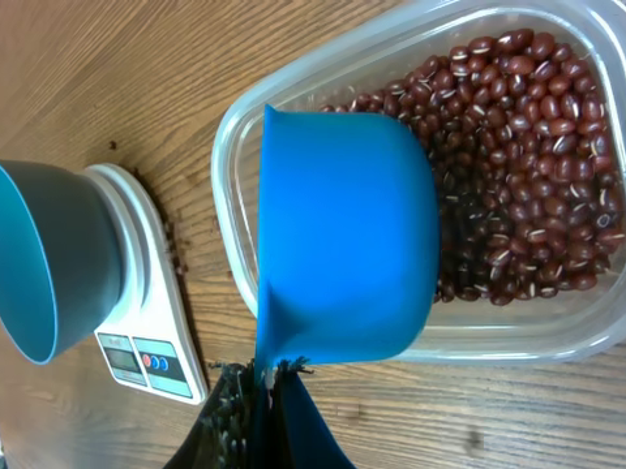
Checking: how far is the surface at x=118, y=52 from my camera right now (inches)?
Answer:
approx. 13.4 in
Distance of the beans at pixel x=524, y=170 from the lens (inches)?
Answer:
approx. 6.0 in
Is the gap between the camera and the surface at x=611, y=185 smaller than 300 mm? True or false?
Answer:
true
